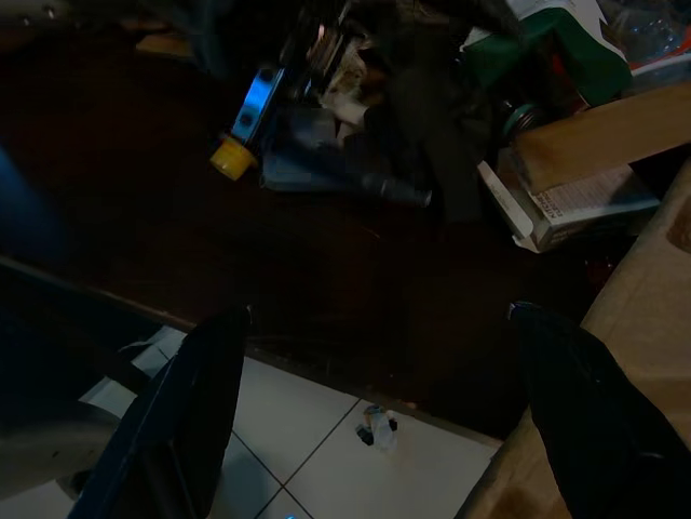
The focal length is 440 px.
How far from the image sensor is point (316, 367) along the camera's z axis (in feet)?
0.71

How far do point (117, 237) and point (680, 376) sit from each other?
291 millimetres

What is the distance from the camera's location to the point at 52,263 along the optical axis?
0.26m

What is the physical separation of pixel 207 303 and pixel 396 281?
0.343 ft

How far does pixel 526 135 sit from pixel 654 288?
9.5 cm

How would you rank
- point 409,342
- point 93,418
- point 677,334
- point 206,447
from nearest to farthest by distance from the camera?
point 206,447 < point 677,334 < point 409,342 < point 93,418

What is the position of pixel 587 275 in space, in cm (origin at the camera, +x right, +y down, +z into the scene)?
(13.1, 1.1, 23.5)

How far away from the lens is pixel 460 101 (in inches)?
8.38

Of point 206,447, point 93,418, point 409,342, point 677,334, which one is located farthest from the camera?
point 93,418

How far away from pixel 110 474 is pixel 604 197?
9.45 inches

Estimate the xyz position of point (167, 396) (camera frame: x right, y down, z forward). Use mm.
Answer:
(-30, 24, 73)

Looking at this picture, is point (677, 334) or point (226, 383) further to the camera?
point (677, 334)

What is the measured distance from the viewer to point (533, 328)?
0.10m

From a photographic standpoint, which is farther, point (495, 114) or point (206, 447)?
point (495, 114)

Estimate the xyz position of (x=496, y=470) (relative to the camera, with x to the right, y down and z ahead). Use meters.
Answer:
(0.047, 0.067, 0.135)

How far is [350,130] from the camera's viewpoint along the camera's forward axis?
0.888ft

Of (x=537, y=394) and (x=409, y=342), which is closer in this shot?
(x=537, y=394)

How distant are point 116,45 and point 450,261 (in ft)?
1.11

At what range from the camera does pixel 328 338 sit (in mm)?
225

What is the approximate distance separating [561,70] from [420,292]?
0.14 meters

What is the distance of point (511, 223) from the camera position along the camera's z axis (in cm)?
23.1

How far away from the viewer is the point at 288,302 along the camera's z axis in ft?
0.78

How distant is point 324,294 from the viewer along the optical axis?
239 mm
